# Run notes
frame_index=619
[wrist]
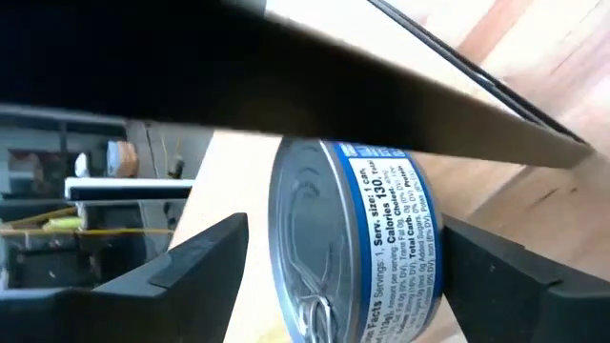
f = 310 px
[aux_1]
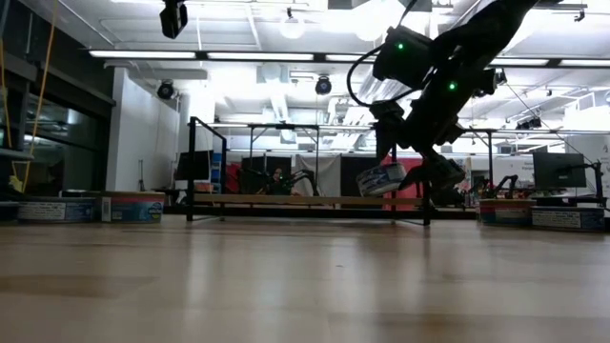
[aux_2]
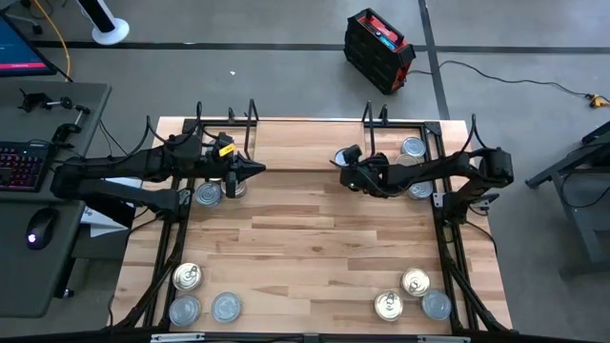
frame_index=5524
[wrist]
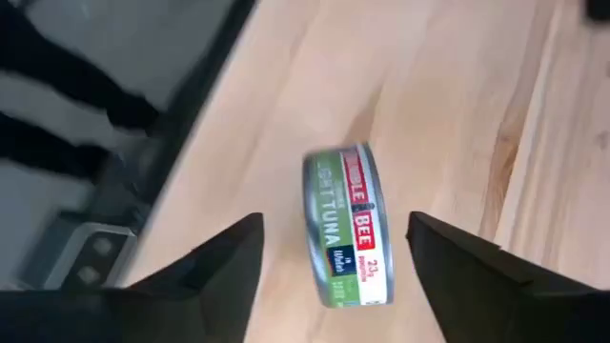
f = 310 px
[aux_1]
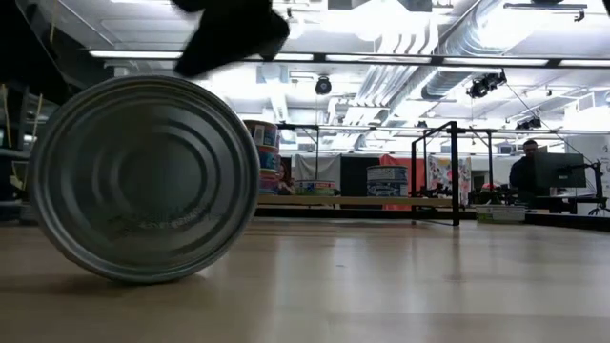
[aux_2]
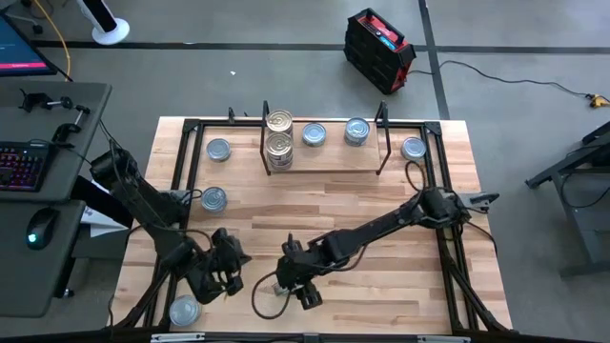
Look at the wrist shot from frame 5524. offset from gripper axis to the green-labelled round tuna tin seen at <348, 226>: Right by 0.5 cm; down by 1.0 cm
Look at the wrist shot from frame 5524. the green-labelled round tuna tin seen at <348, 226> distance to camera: 12.9 cm
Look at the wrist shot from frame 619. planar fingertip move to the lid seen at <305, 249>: Left by 1.2 cm; down by 1.1 cm
